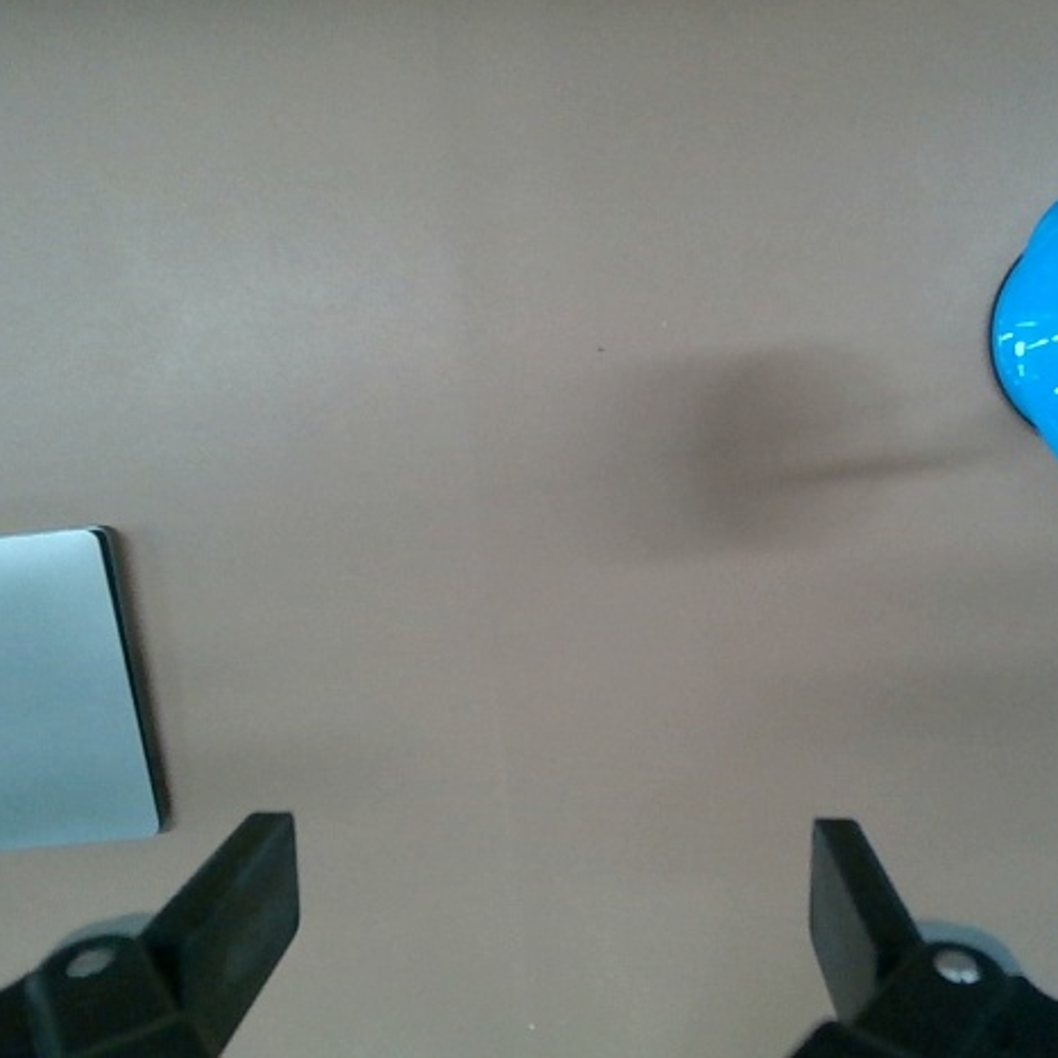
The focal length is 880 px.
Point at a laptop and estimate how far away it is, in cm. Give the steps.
Location: (21, 746)
Opposite edges: (0, 538), (29, 845)
Apparent size = sqrt((29 - 0)**2 + (845 - 538)**2) = 308 px
True size ~ 20.9 cm
Distance = focal length * true size / apparent size = 880 * 20.9 / 308 = 59.7 cm
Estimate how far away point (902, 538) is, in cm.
55.7
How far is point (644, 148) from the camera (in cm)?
52.9
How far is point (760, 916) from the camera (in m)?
0.592
